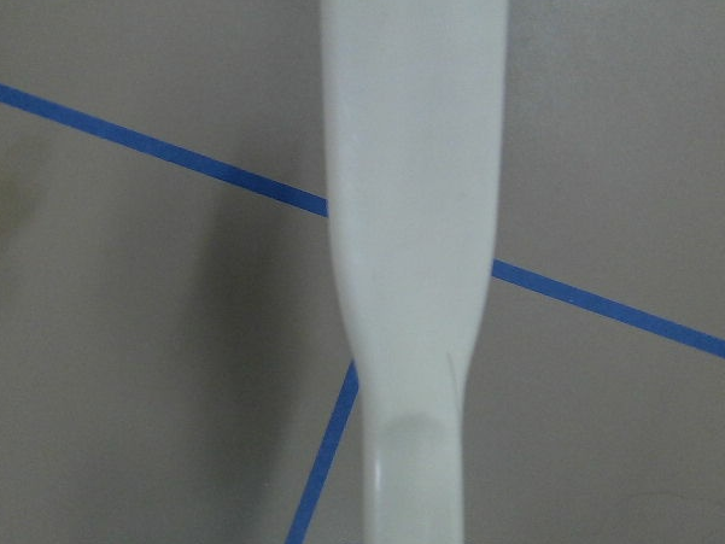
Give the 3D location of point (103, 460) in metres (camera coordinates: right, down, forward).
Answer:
(-0.157, 0.114, 0.336)

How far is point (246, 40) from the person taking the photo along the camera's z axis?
316 millimetres

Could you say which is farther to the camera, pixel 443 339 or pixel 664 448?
pixel 664 448

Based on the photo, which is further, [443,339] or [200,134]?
[200,134]

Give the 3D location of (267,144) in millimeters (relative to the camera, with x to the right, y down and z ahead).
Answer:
(-55, -74, 321)

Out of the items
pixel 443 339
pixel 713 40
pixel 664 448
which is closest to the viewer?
pixel 443 339

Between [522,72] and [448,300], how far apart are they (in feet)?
0.721

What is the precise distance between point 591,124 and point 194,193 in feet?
0.757

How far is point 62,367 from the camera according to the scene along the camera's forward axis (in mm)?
331

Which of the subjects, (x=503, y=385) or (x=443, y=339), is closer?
(x=443, y=339)

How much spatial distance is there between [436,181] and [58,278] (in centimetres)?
27.0

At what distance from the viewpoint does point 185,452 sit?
33.5 cm

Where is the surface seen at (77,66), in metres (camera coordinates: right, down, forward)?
(-0.162, -0.117, 0.317)

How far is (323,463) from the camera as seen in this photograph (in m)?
0.336

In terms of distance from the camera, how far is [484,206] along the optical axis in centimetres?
15.3

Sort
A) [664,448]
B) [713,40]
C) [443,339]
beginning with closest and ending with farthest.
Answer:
[443,339], [713,40], [664,448]

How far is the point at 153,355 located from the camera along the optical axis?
330 millimetres

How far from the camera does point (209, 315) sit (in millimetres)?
329

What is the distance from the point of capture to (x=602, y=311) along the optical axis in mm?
328

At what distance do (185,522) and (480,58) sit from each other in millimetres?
315

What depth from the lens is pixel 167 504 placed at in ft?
1.109

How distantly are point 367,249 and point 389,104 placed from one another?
0.123 ft
